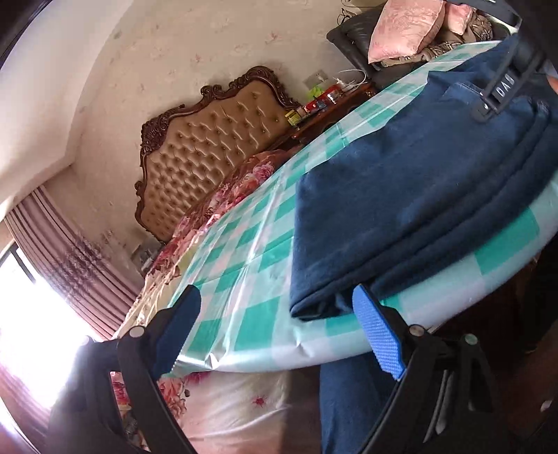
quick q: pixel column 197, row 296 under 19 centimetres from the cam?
Yes

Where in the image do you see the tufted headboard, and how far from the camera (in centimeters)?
column 209, row 150, 164.3 centimetres

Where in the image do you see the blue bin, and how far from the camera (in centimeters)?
I don't see a blue bin.

